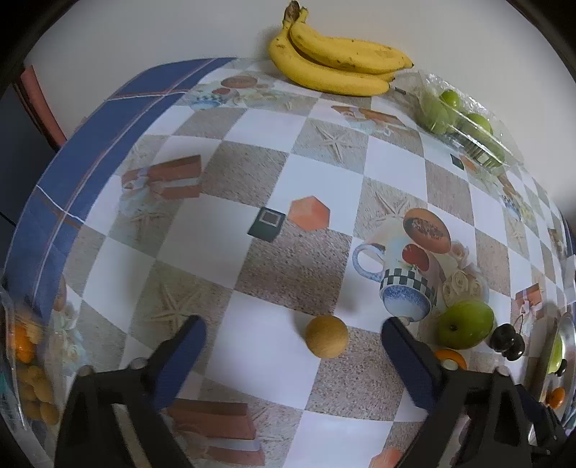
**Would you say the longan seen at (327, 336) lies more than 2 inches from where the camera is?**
yes

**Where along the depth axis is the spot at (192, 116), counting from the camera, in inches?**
Looks like 7.9 inches.

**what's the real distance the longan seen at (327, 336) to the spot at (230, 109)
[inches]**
My estimate is 9.6 inches.

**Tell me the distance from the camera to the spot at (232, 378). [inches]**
Close to 4.6 inches.

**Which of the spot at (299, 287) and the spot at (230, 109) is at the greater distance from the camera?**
The spot at (230, 109) is the farther one.

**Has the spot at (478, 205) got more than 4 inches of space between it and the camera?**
yes

